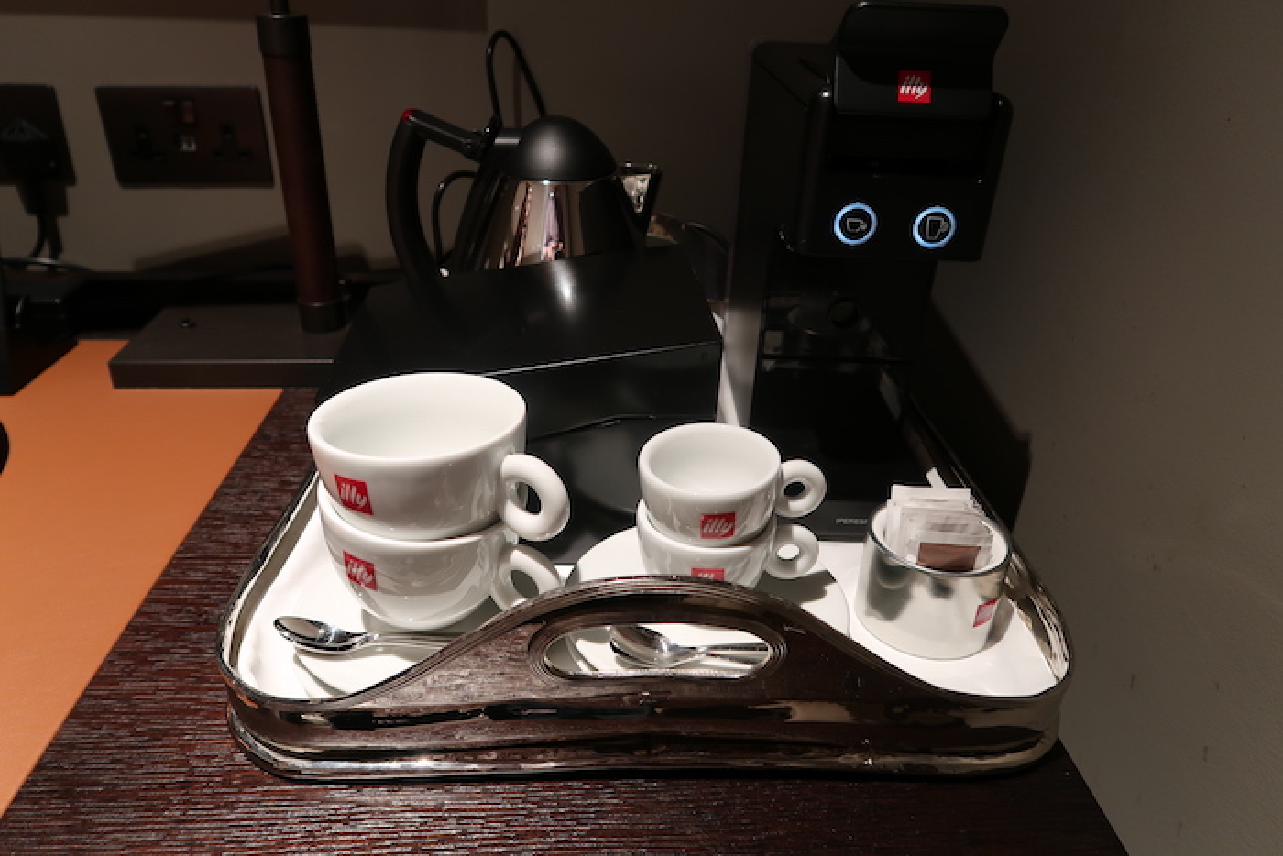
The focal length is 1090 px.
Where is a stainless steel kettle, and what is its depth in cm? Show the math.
Position in the image: (519, 197)
Edge pixels: (387, 197), (655, 195)
Apparent size = sqrt((655 - 387)^2 + (197 - 195)^2) = 268 px
Real size ≈ 16.5 cm
Distance = focal length * real size / apparent size = 1090 * 16.5 / 268 = 67.1 cm
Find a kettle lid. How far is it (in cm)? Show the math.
Position in the image: (559, 153)
Edge pixels: (512, 151), (613, 156)
Apparent size = sqrt((613 - 512)^2 + (156 - 151)^2) = 101 px
Real size ≈ 6.1 cm
Distance = focal length * real size / apparent size = 1090 * 6.1 / 101 = 65.8 cm
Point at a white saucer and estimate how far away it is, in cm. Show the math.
Position in the image: (627, 563)
Edge pixels: (569, 581), (847, 607)
Apparent size = sqrt((847 - 569)^2 + (607 - 581)^2) = 279 px
Real size ≈ 12.8 cm
Distance = focal length * real size / apparent size = 1090 * 12.8 / 279 = 50.0 cm
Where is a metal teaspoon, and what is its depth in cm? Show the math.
Position in the image: (349, 638)
Edge pixels: (277, 631), (455, 638)
Apparent size = sqrt((455 - 277)^2 + (638 - 631)^2) = 178 px
Real size ≈ 7.5 cm
Distance = focal length * real size / apparent size = 1090 * 7.5 / 178 = 45.9 cm
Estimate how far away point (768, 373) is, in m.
0.586
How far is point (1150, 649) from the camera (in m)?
0.524
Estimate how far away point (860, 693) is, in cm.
42.8
